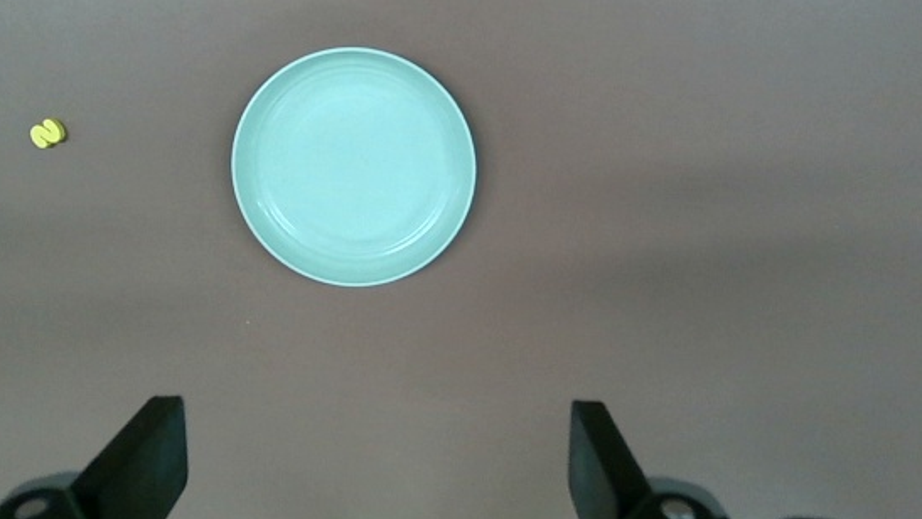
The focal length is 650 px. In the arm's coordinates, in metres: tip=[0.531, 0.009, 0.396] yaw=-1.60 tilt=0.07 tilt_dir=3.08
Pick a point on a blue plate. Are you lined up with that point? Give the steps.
Blue plate: pixel (353, 154)
Where the gripper would land: (410, 164)
Offset right in the picture ≈ -0.048 m
Offset up in the picture ≈ 0.010 m
Picture right, in the arm's axes = (cos(yaw), sin(yaw)) = (cos(-1.60), sin(-1.60)) = (-0.029, -1.000)
Picture up, in the arm's axes = (-sin(yaw), cos(yaw)) = (1.000, -0.029)
Move = offset right · picture right + offset up · picture up = -0.048 · (-0.029, -1.000) + 0.010 · (1.000, -0.029) = (0.011, 0.048) m
Goal = tip + move = (0.531, 0.009) + (0.011, 0.048) = (0.542, 0.057) m
Distance to move = √(0.011² + 0.048²) = 0.049 m
Lined up (within 0.02 m)? 0.049 ≥ 0.02, so no
